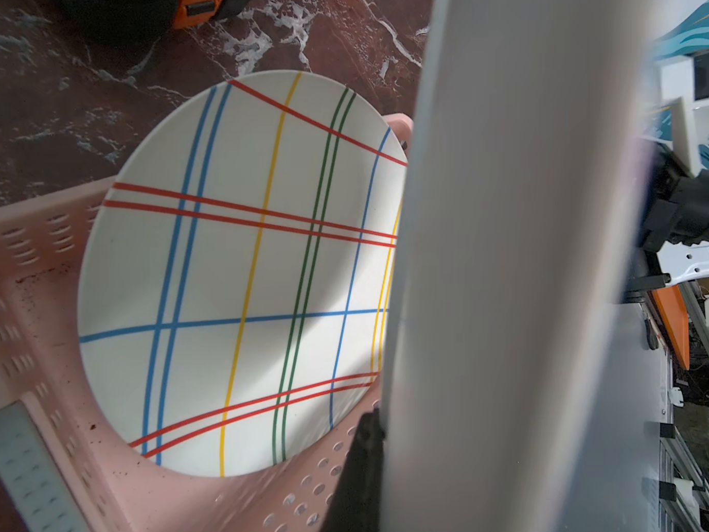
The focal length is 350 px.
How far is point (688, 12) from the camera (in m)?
0.56
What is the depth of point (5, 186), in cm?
19.5
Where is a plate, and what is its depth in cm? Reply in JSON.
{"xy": [236, 272], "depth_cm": 21.0}
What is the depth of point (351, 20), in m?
0.42
